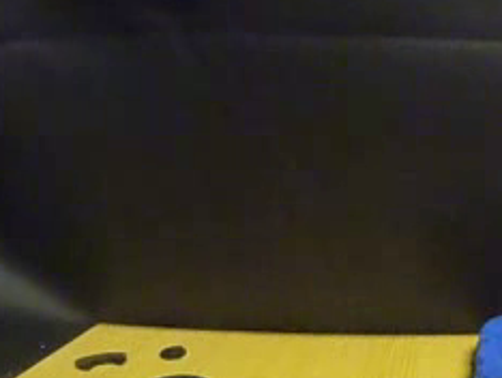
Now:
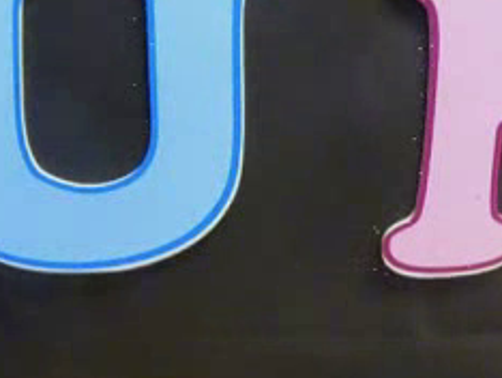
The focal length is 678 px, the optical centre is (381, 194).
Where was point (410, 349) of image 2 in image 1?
out of view
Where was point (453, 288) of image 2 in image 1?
out of view
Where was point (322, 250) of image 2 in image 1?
out of view
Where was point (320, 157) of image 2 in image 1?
out of view
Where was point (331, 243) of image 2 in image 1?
out of view
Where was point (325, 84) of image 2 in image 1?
out of view
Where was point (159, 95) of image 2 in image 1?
out of view
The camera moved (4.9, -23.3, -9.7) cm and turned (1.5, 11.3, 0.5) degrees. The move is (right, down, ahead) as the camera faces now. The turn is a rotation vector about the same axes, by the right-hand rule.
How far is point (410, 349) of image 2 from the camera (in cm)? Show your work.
In image 1: out of view, so can't triangulate
Depth ~ 56.7 cm
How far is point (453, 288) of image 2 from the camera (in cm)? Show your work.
In image 1: out of view, so can't triangulate
Depth ~ 55.0 cm
